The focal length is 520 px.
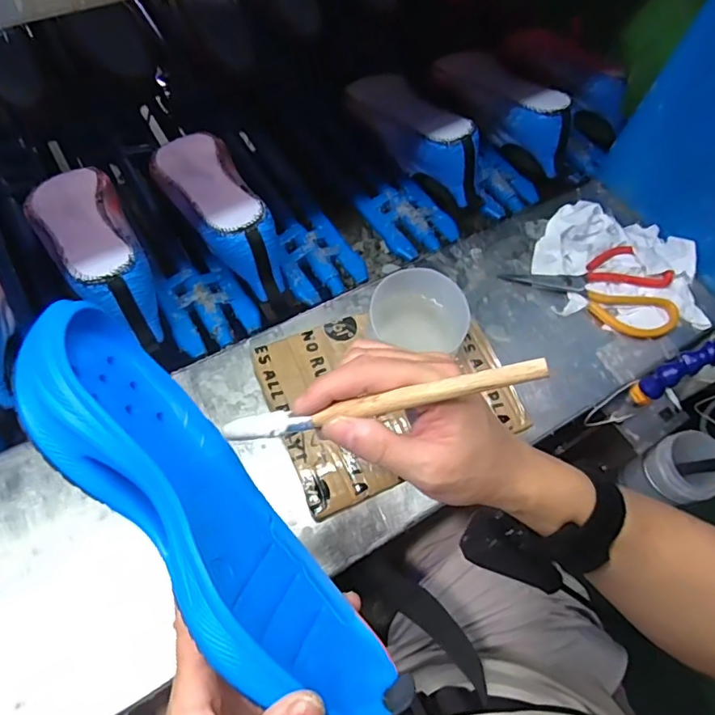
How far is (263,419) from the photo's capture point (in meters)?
0.30

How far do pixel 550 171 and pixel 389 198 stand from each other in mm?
226

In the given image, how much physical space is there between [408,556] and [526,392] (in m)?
0.28

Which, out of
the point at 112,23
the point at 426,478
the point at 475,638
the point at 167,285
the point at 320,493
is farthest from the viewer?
the point at 112,23

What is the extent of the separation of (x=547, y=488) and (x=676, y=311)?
41.2 cm

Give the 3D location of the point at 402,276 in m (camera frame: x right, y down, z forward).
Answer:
(0.042, -0.077, 0.488)

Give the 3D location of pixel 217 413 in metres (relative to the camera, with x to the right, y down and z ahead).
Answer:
(-0.133, 0.053, 0.489)

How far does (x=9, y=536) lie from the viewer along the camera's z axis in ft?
1.42

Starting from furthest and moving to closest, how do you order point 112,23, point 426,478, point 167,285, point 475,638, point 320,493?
1. point 112,23
2. point 167,285
3. point 475,638
4. point 320,493
5. point 426,478

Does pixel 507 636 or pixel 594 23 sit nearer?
pixel 507 636

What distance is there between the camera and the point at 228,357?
0.52 metres

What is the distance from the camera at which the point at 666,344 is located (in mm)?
586

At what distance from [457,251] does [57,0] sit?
1.485ft

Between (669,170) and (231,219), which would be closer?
(231,219)

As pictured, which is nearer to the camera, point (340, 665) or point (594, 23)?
point (340, 665)

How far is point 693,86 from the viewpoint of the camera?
1.823 feet

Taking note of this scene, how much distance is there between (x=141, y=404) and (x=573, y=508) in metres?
0.27

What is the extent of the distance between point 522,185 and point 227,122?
1.401 feet

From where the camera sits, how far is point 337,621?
31.1 cm

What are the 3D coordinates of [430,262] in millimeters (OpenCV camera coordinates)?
(84, -110, 598)

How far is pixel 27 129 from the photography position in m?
0.68

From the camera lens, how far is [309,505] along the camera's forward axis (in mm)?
456

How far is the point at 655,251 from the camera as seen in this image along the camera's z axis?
630 millimetres
